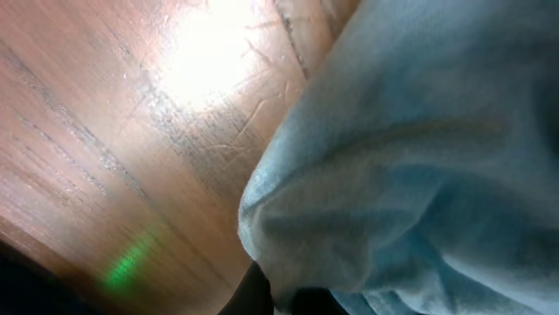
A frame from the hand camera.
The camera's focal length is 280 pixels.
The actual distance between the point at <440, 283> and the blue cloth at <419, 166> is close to 0.04 metres.
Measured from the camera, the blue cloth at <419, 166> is 0.07 metres away.
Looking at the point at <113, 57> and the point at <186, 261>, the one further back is the point at <186, 261>.
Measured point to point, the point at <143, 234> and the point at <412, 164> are 0.11 metres apart.
